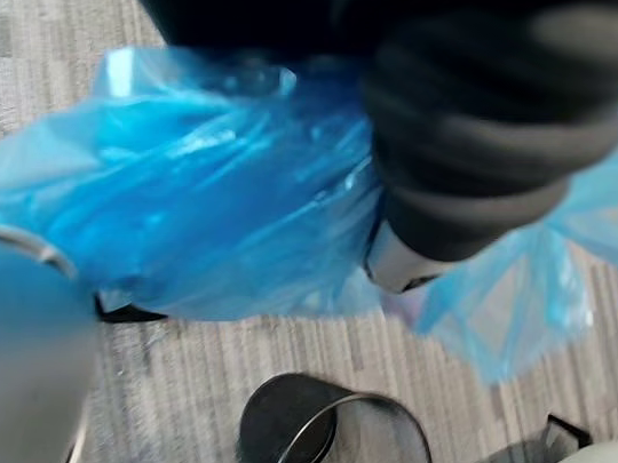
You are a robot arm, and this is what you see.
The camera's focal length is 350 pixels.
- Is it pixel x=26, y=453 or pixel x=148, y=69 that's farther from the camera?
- Pixel x=26, y=453
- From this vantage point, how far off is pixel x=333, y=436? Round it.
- Around 65 cm
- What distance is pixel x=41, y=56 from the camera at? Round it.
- Around 57 cm
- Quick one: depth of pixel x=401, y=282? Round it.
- Around 9 cm
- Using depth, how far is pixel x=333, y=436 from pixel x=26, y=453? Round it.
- Around 63 cm
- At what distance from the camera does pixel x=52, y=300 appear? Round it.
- Around 13 cm
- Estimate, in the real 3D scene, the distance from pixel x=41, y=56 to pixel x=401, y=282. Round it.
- Around 69 cm
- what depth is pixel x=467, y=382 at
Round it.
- Around 81 cm
